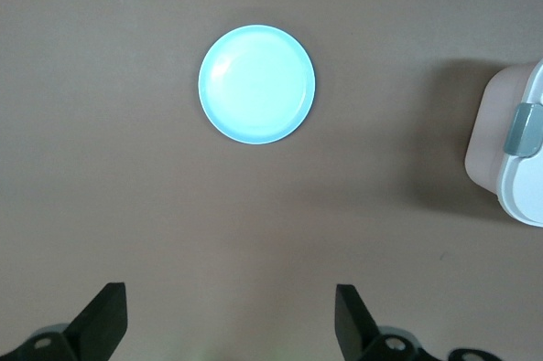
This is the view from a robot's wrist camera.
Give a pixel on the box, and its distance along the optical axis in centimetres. x=516, y=143, 43.5 cm
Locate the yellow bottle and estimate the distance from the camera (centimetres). I don't see a yellow bottle.
